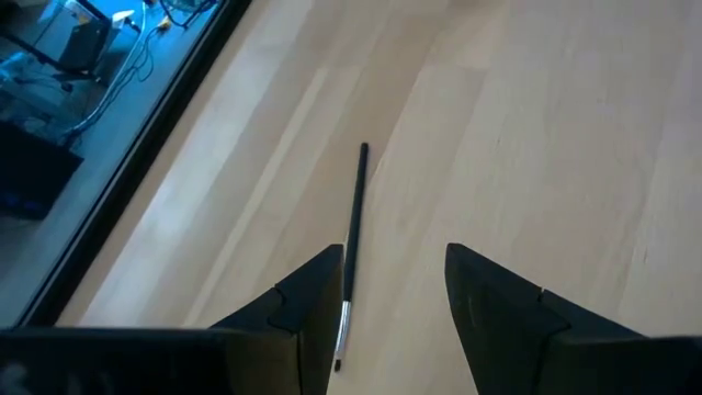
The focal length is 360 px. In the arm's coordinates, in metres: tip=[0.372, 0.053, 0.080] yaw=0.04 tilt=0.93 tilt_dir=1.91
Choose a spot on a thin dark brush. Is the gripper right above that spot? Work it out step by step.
Thin dark brush: pixel (351, 235)
Where the gripper would land: (440, 320)
Error right in the picture: about -0.048 m
Error up in the picture: about 0.055 m
Picture right, in the arm's axes = (cos(yaw), sin(yaw)) = (cos(0.04), sin(0.04)) = (0.999, 0.040)
Picture up, in the arm's axes = (-sin(yaw), cos(yaw)) = (-0.040, 0.999)
Move = error right * picture right + error up * picture up = -0.048 * (0.999, 0.040) + 0.055 * (-0.040, 0.999) = (-0.050, 0.053) m
Target = tip + move = (0.372, 0.053) + (-0.050, 0.053) = (0.322, 0.106) m
Length of the move = sqrt((-0.050)^2 + 0.053^2) = 0.073 m
Lined up (within 0.02 m)? 0.073 >= 0.02, so no
